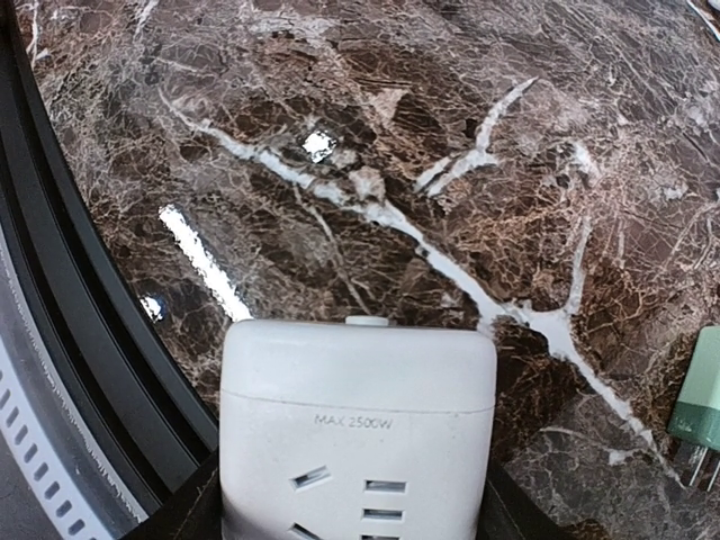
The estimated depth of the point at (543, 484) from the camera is 112mm.
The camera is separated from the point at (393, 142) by 134mm.
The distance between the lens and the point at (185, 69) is 151mm.
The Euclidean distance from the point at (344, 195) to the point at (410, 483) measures 97mm.
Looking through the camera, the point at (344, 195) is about 134mm away.
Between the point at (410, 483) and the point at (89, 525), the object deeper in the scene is the point at (89, 525).
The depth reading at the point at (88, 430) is 132mm.
